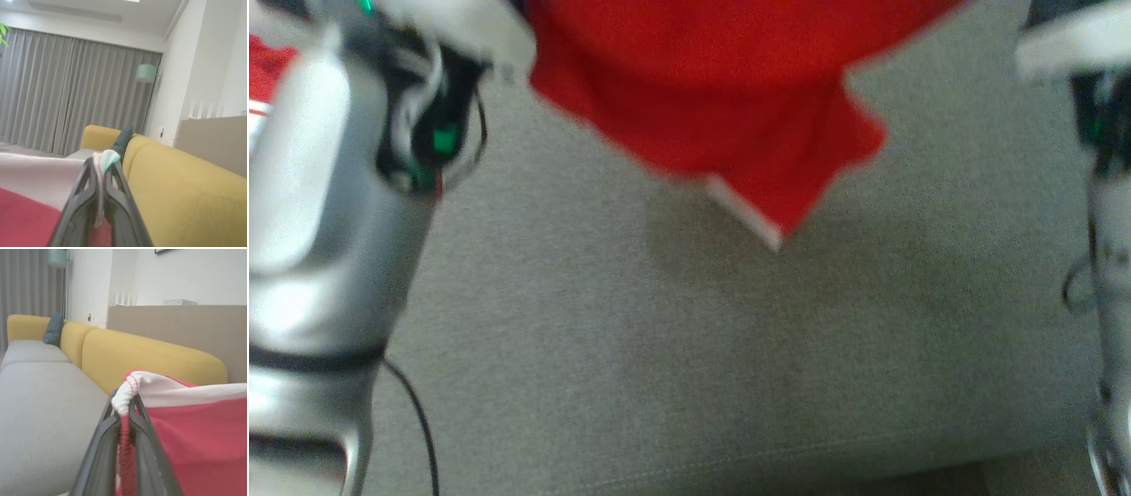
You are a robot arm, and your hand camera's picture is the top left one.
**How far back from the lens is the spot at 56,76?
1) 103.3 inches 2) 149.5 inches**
2

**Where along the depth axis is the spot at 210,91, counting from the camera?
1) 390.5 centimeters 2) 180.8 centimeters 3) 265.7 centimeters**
2

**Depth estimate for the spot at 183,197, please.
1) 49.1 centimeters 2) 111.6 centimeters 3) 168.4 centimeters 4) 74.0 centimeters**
1

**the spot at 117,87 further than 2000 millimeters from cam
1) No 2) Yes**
2

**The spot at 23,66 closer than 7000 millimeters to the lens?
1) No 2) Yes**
2

